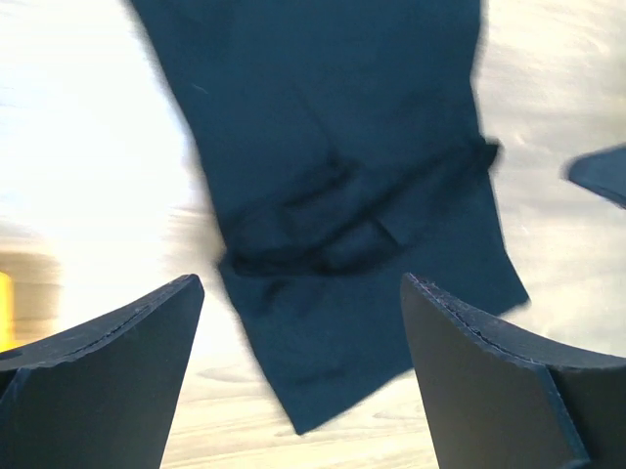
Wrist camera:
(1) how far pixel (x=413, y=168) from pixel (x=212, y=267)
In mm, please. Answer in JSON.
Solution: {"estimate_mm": 184}
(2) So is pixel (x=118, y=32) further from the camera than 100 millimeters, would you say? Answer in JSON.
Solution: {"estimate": true}
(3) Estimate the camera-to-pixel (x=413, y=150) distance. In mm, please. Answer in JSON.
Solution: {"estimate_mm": 320}
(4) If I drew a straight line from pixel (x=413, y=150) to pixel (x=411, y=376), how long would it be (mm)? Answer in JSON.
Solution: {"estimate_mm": 220}
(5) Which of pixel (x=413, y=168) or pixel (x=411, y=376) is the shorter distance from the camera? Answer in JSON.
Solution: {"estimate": "pixel (x=413, y=168)"}
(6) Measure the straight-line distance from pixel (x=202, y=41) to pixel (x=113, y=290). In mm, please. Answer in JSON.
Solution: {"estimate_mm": 190}
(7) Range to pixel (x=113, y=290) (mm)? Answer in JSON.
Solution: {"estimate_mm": 285}
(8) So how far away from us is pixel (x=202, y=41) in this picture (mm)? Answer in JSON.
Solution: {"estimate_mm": 257}
